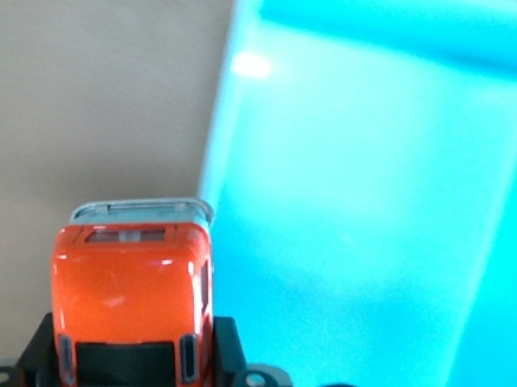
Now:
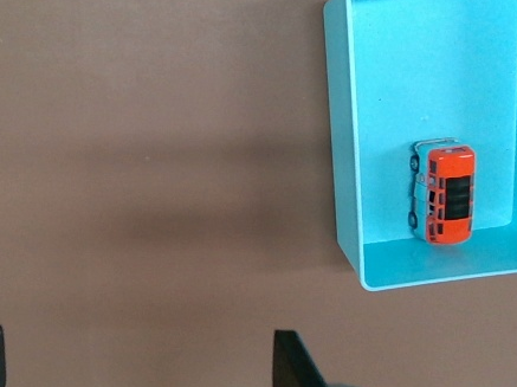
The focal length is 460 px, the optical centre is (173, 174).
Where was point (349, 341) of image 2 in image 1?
out of view
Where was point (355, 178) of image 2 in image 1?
hidden
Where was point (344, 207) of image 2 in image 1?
hidden
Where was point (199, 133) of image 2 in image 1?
[5, 147]
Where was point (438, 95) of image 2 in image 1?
[378, 217]
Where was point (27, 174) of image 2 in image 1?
out of view
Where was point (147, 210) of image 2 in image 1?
out of view
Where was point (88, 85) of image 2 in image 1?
out of view
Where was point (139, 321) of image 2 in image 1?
out of view
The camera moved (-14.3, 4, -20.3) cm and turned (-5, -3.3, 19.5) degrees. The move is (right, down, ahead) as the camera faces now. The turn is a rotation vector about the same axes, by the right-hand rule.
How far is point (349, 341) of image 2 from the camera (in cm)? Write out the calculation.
Match in image 1: out of view, so can't triangulate
Depth ≈ 61.4 cm
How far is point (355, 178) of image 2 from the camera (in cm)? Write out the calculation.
Match in image 1: hidden, so can't triangulate
Depth ≈ 46.1 cm
